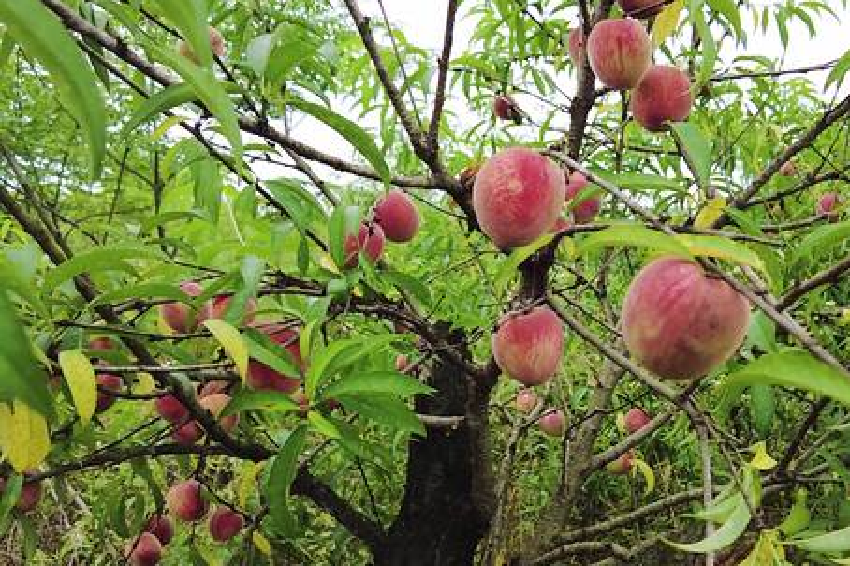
Question: Check whether the unripe peach at [682, 319] measures more than 4.4 centimeters from side to side.
Answer: yes

